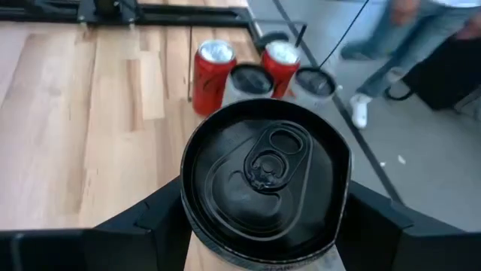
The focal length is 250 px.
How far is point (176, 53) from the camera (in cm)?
59.3
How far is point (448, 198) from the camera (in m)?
1.572
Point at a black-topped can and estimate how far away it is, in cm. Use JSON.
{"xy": [266, 166], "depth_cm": 8.3}
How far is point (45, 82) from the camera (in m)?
0.471
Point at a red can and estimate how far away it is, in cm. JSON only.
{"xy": [214, 59], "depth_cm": 34.4}
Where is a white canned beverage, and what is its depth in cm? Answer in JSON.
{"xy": [249, 82], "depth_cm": 28.2}
